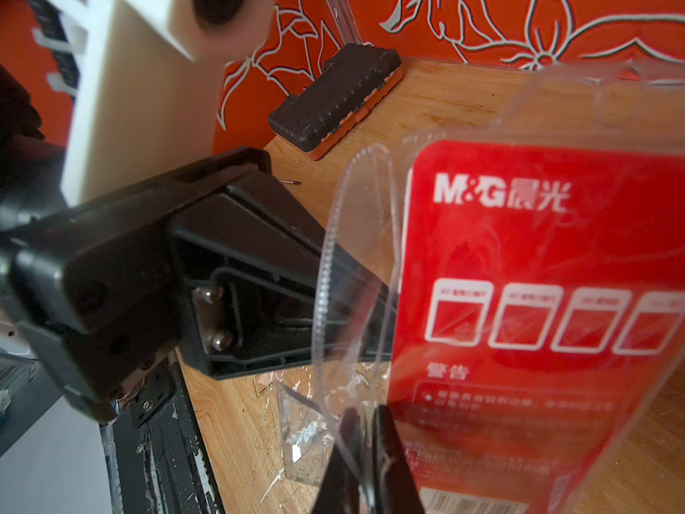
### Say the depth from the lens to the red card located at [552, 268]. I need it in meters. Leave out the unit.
0.065

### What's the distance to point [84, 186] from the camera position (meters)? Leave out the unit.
0.093

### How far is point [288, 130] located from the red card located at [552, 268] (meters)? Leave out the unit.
0.622

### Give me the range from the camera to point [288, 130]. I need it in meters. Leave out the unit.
0.617

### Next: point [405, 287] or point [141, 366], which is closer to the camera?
point [405, 287]

